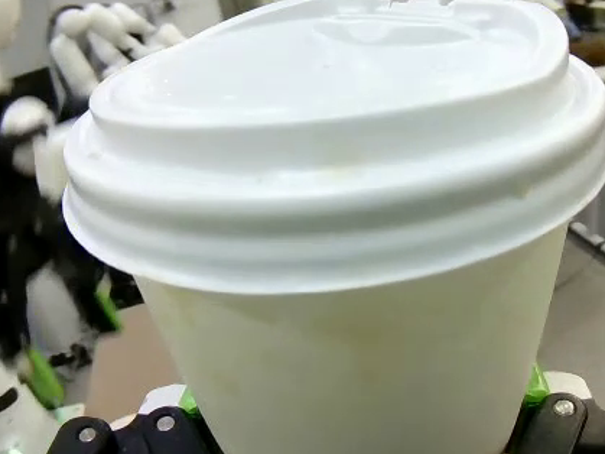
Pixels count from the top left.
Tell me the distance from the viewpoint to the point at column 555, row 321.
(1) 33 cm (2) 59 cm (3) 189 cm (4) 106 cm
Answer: (3)
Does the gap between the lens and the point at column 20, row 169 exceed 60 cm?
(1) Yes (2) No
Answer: (2)
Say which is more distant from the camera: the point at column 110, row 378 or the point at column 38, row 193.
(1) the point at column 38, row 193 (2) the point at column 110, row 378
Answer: (2)
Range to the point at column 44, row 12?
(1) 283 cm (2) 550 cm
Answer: (2)
